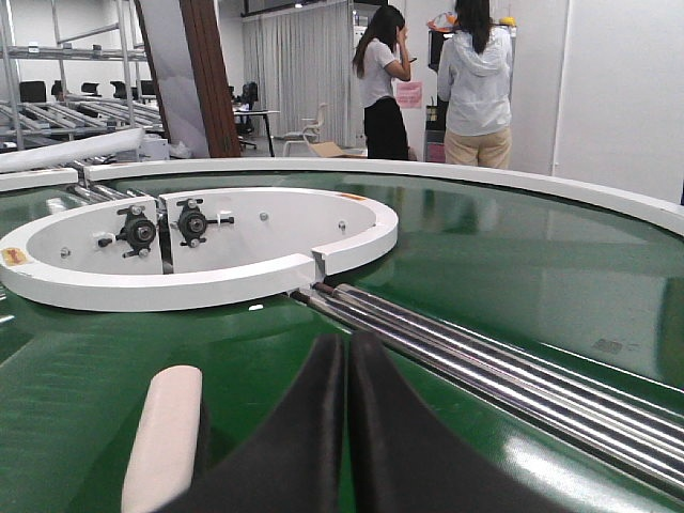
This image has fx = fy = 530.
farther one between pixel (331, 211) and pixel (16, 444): pixel (331, 211)
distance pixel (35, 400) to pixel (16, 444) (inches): 2.4
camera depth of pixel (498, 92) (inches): 111.2
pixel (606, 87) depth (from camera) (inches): 122.5
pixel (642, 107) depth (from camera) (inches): 117.8
